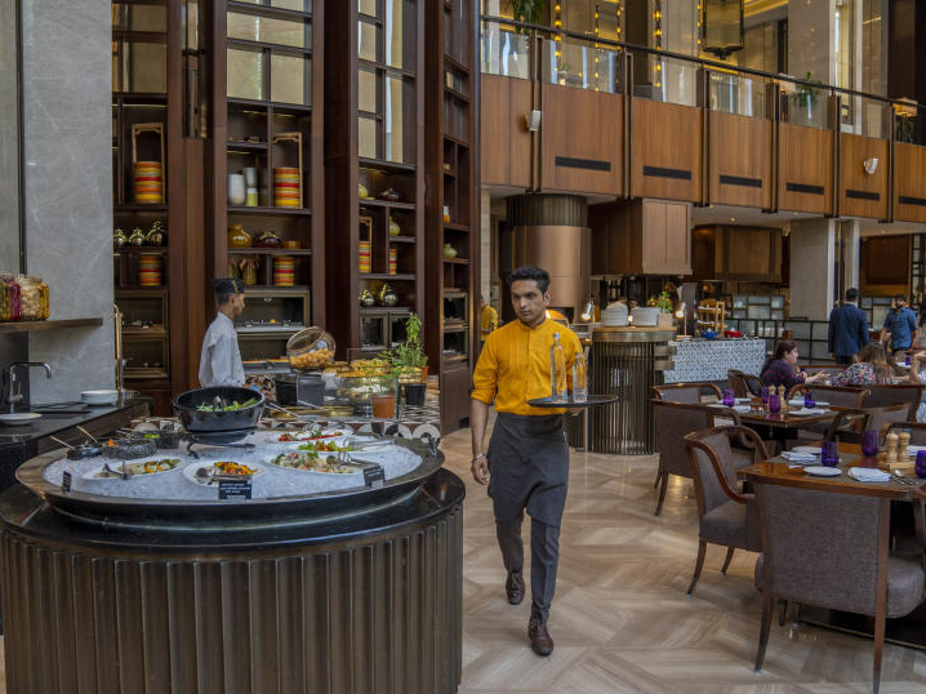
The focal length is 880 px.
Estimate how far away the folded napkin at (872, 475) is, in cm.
351.6
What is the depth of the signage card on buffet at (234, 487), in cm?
212.5
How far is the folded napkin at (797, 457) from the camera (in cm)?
404.7
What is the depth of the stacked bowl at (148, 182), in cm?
692.2
